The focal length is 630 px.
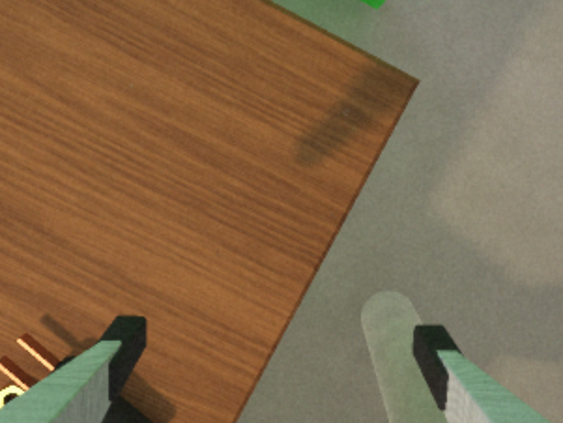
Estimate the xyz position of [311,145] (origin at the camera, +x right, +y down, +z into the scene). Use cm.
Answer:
(1.1, -2.4, 23.3)

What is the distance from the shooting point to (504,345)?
105.1 centimetres

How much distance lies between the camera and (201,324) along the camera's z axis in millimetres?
246

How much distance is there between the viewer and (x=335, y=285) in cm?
104.0

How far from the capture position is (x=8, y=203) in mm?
240

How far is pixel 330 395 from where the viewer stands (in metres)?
1.075

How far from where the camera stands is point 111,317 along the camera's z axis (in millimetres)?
247

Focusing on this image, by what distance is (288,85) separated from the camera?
0.229m

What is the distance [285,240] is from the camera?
239 millimetres

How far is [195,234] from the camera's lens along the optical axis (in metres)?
0.240
